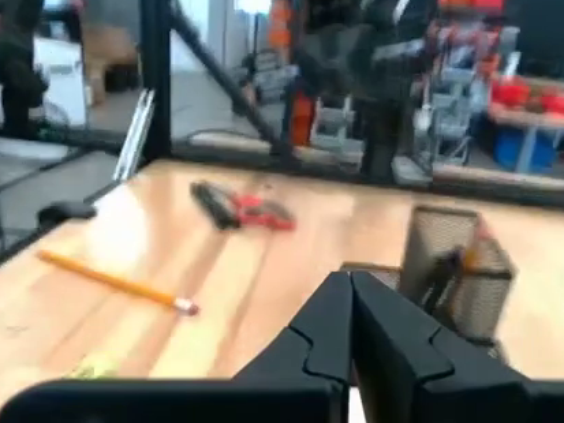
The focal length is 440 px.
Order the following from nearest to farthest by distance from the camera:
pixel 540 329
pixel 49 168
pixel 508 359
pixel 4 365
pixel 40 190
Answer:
pixel 4 365 < pixel 508 359 < pixel 540 329 < pixel 40 190 < pixel 49 168

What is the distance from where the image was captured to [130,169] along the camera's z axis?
62.2 cm

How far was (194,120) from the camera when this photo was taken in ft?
10.879

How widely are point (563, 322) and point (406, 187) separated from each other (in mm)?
319

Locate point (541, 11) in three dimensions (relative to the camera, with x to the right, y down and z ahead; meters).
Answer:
(2.092, -1.612, 3.438)

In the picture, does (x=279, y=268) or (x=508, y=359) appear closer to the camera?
(x=508, y=359)

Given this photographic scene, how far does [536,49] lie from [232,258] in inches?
155.77

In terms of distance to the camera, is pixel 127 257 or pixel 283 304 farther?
pixel 127 257

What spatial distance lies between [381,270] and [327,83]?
184 millimetres

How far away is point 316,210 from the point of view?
57.3 cm

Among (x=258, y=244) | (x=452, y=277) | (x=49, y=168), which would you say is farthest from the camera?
(x=49, y=168)

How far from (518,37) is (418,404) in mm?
4203

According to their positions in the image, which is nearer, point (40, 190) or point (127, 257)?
point (127, 257)

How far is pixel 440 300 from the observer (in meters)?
0.277

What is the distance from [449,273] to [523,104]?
218.9 centimetres

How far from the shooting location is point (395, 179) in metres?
0.667

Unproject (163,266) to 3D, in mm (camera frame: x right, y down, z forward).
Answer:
(-112, 52, 425)

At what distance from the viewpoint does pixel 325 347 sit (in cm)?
6.7

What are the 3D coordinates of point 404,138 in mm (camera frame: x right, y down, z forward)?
(186, -110, 658)

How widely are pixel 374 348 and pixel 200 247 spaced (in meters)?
0.400

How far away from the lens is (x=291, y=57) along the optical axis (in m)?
0.440

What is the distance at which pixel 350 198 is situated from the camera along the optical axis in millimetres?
623

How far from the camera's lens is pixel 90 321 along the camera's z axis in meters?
0.346
